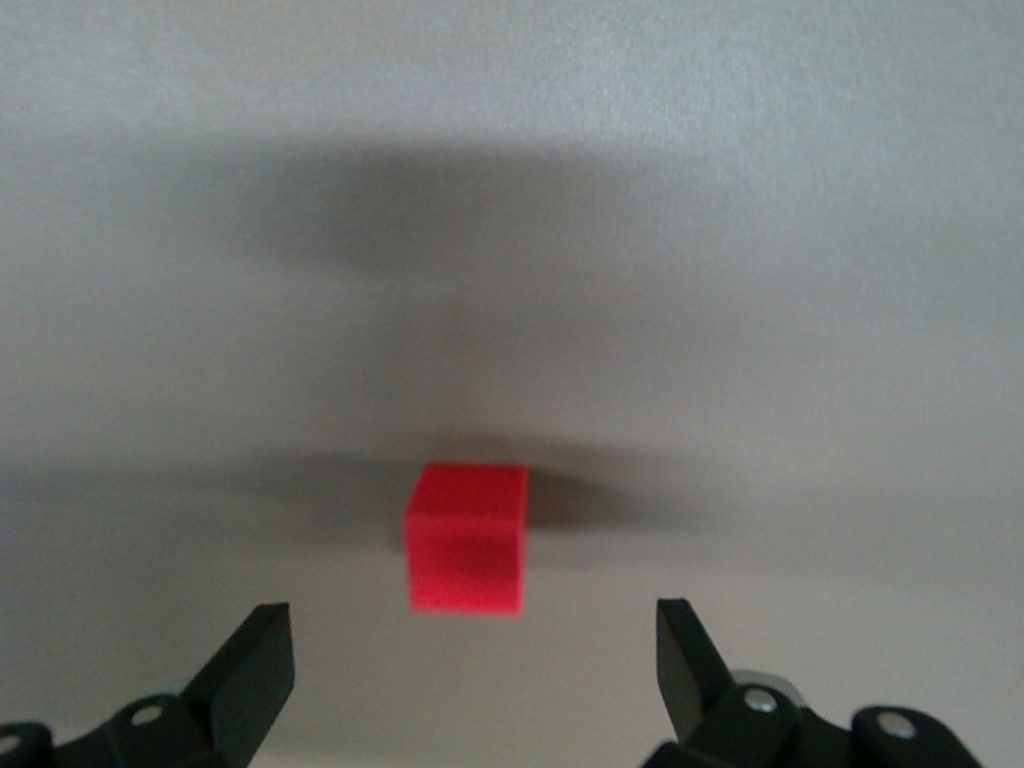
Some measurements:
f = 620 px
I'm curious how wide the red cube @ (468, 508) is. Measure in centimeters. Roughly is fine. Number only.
4
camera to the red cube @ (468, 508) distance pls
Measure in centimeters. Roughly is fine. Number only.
19
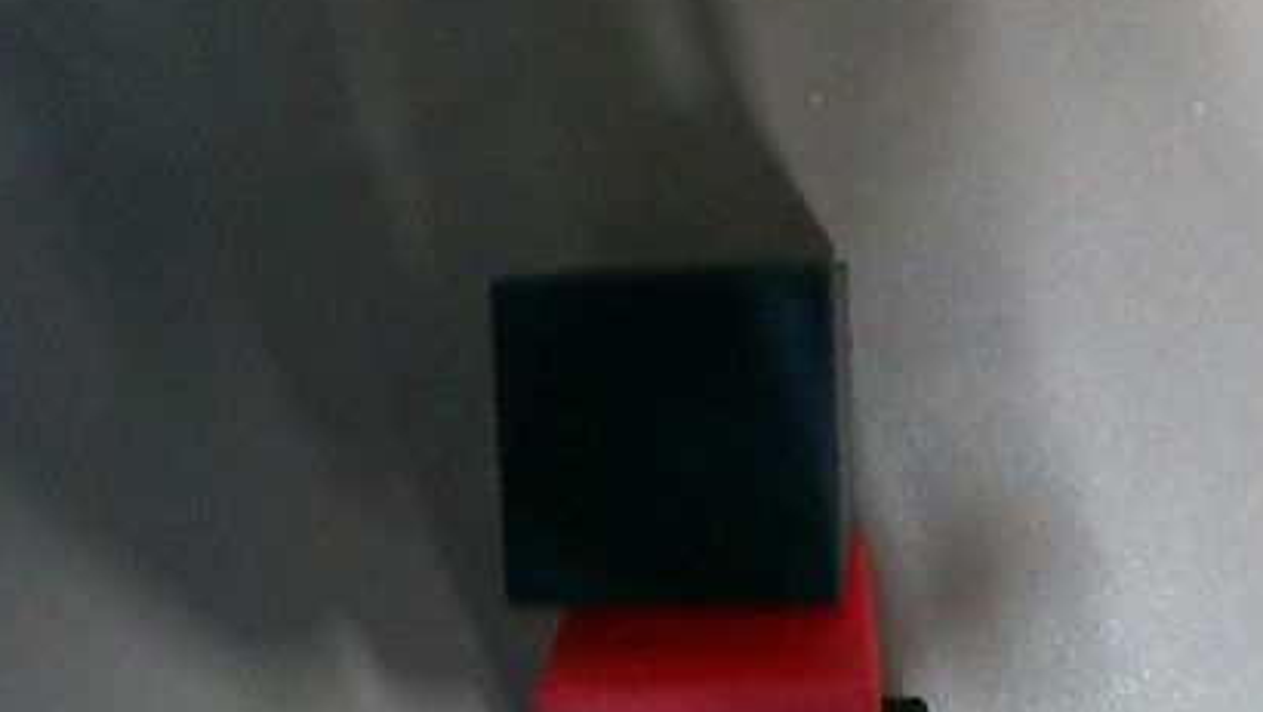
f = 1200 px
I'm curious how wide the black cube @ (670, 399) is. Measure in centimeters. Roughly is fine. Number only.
4
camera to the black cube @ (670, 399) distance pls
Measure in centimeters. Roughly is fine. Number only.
12
